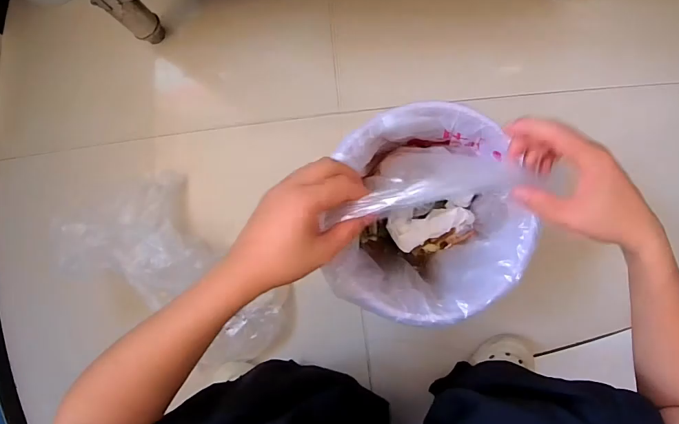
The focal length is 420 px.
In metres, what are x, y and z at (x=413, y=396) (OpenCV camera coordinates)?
(0.106, 0.283, 0.592)

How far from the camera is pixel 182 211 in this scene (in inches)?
24.19

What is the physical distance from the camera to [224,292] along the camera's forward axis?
11.94 inches

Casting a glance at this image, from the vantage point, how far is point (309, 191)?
318 millimetres

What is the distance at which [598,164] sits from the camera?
266 millimetres

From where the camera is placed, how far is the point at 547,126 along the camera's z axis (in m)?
0.276

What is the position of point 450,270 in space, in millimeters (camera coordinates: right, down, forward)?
(116, 65, 437)

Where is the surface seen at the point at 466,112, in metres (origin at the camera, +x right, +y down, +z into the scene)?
(0.122, -0.094, 0.387)

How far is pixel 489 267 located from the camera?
1.320 ft

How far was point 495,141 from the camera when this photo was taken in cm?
39.3

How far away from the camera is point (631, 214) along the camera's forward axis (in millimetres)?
264

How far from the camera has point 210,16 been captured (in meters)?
0.639
